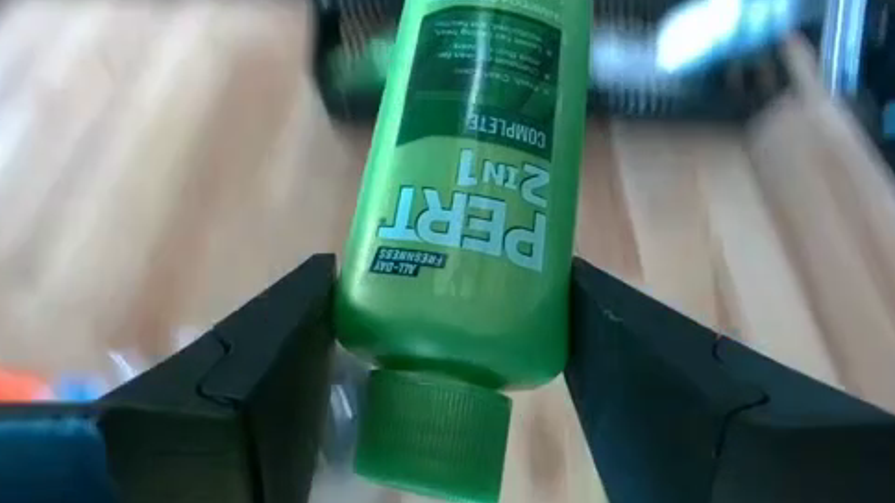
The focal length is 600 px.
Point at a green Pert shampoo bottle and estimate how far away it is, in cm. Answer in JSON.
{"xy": [450, 315], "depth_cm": 9.0}
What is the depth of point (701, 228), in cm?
37.3
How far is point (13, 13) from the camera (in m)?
0.526
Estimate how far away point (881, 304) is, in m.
0.336
